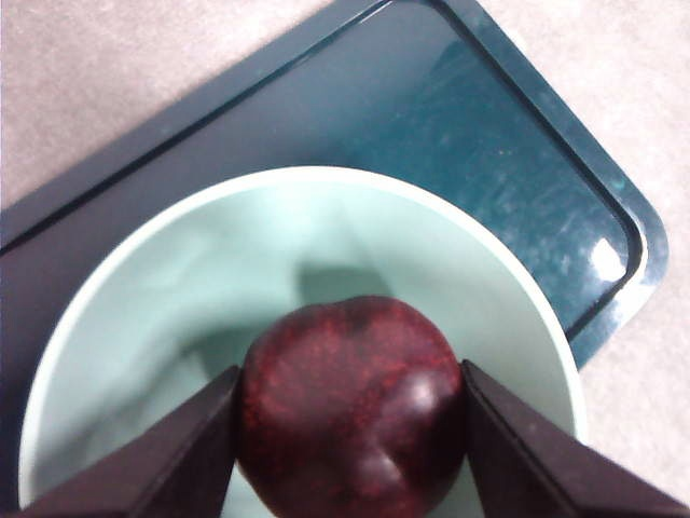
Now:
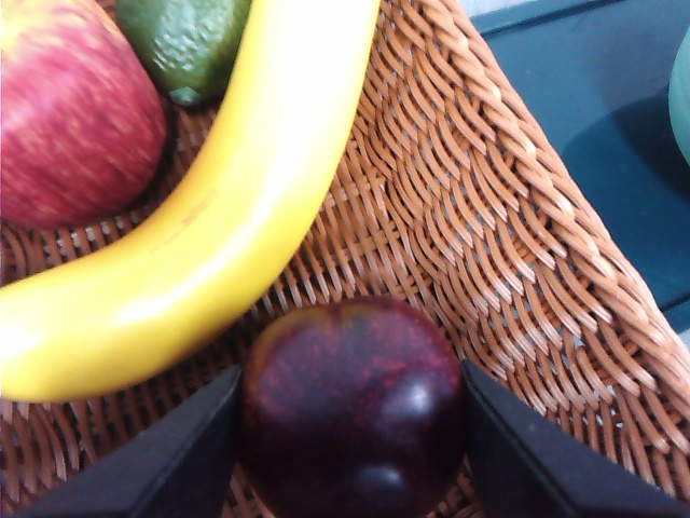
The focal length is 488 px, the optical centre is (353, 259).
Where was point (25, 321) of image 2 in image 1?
out of view
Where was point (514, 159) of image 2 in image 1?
out of view
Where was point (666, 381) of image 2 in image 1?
out of view
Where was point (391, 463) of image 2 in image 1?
moved
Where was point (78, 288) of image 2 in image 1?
out of view
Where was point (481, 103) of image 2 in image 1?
out of view
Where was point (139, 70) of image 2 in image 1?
out of view
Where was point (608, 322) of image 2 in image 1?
out of view
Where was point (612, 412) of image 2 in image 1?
out of view
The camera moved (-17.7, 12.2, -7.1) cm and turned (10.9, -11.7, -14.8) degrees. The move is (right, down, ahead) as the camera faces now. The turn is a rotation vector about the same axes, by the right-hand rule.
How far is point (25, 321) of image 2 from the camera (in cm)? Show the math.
Same point in image 1: out of view, so can't triangulate
Depth ≈ 11.8 cm
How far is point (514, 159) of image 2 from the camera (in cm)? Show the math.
Same point in image 1: out of view, so can't triangulate
Depth ≈ 14.7 cm
